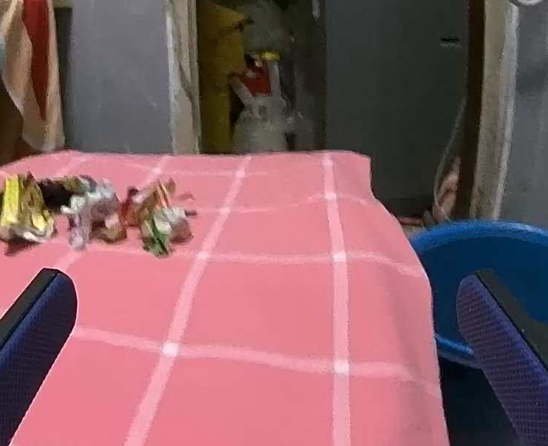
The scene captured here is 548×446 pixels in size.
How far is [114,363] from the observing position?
258mm

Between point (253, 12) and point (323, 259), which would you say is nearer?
point (323, 259)

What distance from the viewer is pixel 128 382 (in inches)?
9.69

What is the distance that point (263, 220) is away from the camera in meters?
0.423

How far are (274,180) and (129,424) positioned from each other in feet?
1.134

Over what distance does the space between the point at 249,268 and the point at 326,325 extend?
8.0 centimetres

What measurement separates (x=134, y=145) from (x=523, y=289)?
790mm

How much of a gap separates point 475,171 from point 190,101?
2.313 feet

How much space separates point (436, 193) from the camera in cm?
138.1

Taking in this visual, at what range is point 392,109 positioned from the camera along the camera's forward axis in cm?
129.4

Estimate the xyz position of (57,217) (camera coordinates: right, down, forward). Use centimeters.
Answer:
(-21.6, 0.1, 42.1)

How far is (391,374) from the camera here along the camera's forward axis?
26.8 cm

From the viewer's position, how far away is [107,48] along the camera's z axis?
0.838 metres

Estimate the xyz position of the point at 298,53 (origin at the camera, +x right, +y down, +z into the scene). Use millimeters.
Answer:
(92, -627, 1611)

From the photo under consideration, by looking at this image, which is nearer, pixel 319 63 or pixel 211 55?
pixel 319 63

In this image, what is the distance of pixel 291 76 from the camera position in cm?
181.0

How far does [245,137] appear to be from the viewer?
185.9cm

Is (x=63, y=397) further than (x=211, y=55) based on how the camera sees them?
No

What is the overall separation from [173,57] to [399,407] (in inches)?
31.74

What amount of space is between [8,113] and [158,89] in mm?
361

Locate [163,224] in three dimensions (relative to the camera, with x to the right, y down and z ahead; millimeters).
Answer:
(-89, 3, 363)

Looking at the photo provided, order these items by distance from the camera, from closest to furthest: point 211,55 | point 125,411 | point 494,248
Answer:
point 125,411 → point 494,248 → point 211,55

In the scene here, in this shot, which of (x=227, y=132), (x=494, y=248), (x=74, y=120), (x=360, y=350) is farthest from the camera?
(x=227, y=132)
